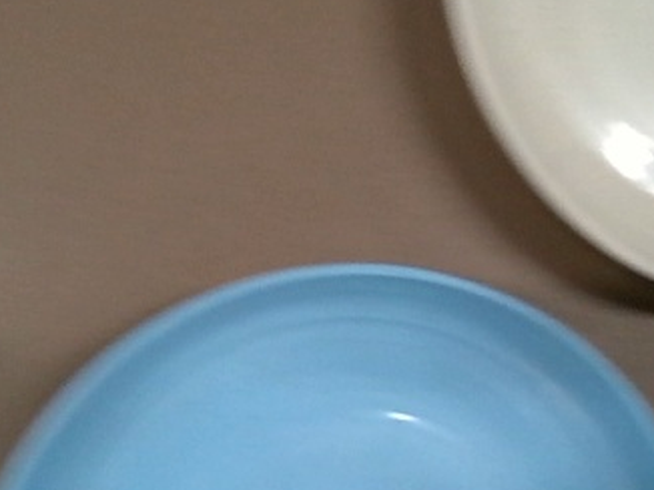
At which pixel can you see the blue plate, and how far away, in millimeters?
(323, 386), 216 millimeters

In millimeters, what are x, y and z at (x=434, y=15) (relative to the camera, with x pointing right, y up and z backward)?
(32, 68, -239)

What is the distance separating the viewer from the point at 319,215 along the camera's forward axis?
0.23 m

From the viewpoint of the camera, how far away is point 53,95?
22.4cm

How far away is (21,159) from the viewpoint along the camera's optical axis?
0.727ft

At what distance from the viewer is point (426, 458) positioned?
21.8 cm

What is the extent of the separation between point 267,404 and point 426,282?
56 mm

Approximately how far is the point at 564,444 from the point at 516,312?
4.5cm

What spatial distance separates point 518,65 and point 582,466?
0.12 meters

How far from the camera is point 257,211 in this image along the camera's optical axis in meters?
0.23

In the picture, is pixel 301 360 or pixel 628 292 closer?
pixel 301 360

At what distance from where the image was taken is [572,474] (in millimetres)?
217

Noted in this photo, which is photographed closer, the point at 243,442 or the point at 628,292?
the point at 243,442

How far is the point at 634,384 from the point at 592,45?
10.5 cm

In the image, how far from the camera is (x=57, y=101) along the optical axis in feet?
0.74

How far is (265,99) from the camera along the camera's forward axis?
23.1 cm

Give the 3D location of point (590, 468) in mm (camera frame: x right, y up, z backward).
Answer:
(76, -64, -215)
